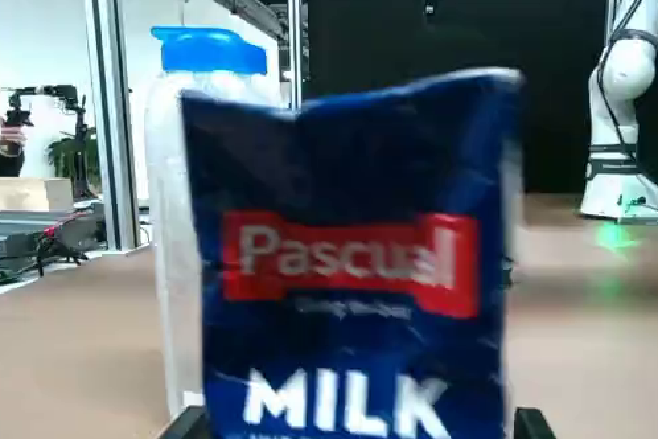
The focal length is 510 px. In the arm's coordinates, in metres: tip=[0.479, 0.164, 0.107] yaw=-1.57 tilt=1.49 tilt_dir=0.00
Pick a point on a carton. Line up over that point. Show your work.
Carton: pixel (361, 320)
Spot straight below the gripper: below the image
Error right in the image: about 0.002 m
Error up in the image: about -0.034 m (measured parallel to the ground, though from here the point appears above the landing spot)
Image right, in the arm's axes = (cos(yaw), sin(yaw)) = (cos(-1.57), sin(-1.57)) = (0.001, -1.000)
Image up, in the arm's axes = (-sin(yaw), cos(yaw)) = (1.000, 0.001)
Move = error right * image right + error up * image up = 0.002 * (0.001, -1.000) + (-0.034) * (1.000, 0.001) = (-0.034, -0.002) m
Target = tip + move = (0.479, 0.164) + (-0.034, -0.002) = (0.445, 0.162) m
Length of the move = sqrt((-0.034)^2 + (-0.002)^2) = 0.034 m
Lined up to begin with (within 0.02 m)? 0.034 >= 0.02, so no
